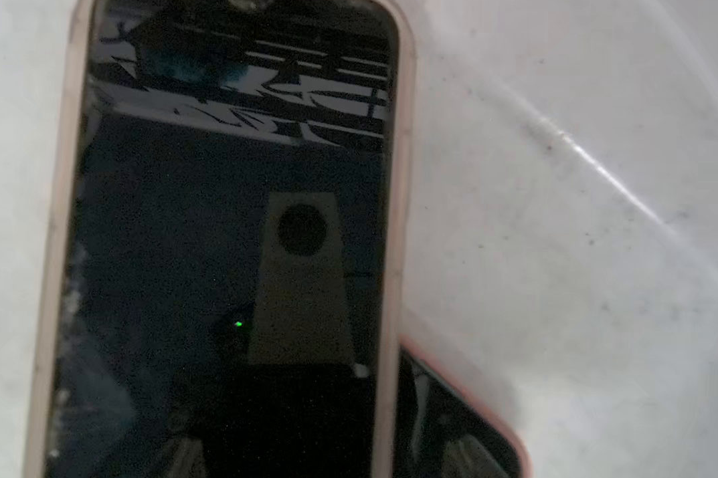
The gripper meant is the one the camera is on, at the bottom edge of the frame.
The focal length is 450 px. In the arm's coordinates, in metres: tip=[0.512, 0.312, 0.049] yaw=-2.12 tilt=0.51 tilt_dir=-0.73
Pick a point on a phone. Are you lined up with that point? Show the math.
Phone: pixel (227, 250)
Where the gripper would land: (340, 430)
Gap right in the picture ≈ -0.027 m
Gap up in the picture ≈ 0.040 m
Picture right, in the arm's axes = (cos(yaw), sin(yaw)) = (cos(-2.12), sin(-2.12)) = (-0.522, -0.853)
Picture up, in the arm's axes = (-sin(yaw), cos(yaw)) = (0.853, -0.522)
Move = gap right × picture right + gap up × picture up = -0.027 × (-0.522, -0.853) + 0.040 × (0.853, -0.522) = (0.048, 0.002) m
Goal = tip + move = (0.512, 0.312) + (0.048, 0.002) = (0.560, 0.314) m
Distance to move = √(0.048² + 0.002²) = 0.048 m
Lined up (within 0.02 m)? 0.048 ≥ 0.02, so no
